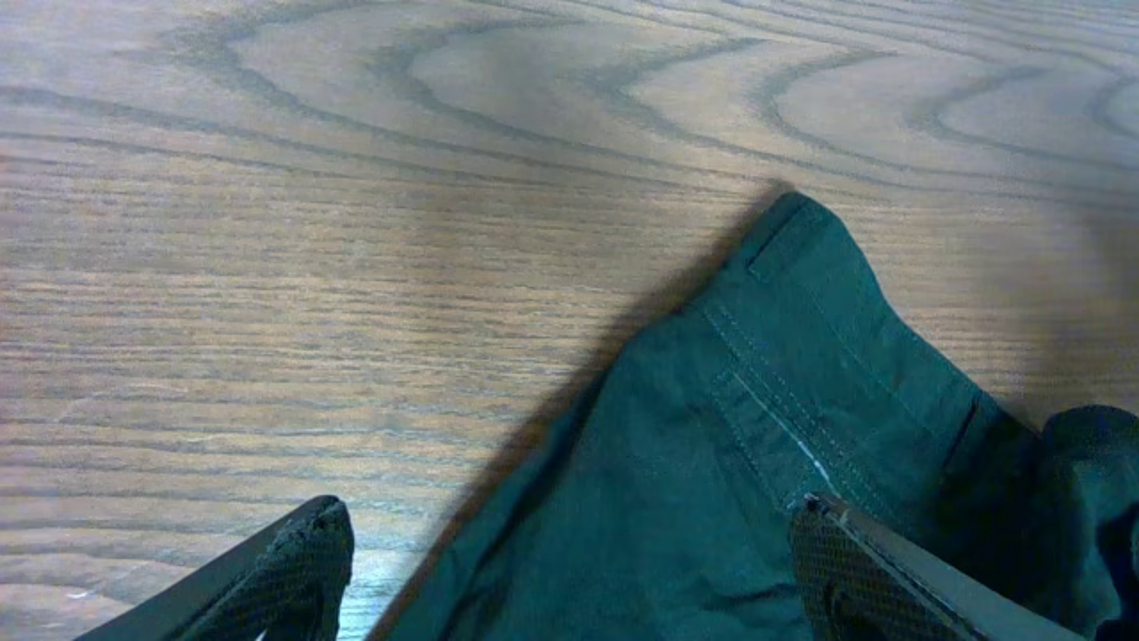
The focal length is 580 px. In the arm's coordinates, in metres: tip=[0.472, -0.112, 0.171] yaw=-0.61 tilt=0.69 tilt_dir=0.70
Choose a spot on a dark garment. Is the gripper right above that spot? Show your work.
Dark garment: at (776, 397)
Spot straight below the gripper: (489, 472)
Gap right in the picture ≈ 0.139 m
Gap up in the picture ≈ 0.036 m
Picture right, in the arm's axes = (cos(yaw), sin(yaw)) = (cos(-0.61), sin(-0.61)) = (0.820, -0.573)
Picture up, in the arm's axes = (-sin(yaw), cos(yaw)) = (0.573, 0.820)
Move = gap right * picture right + gap up * picture up = 0.139 * (0.820, -0.573) + 0.036 * (0.573, 0.820) = (0.135, -0.050) m
Goal = tip + move = (0.472, -0.112) + (0.135, -0.050) = (0.607, -0.162) m
Distance to move = sqrt(0.135^2 + (-0.050)^2) = 0.144 m
Lined up (within 0.02 m)? 0.144 >= 0.02, so no
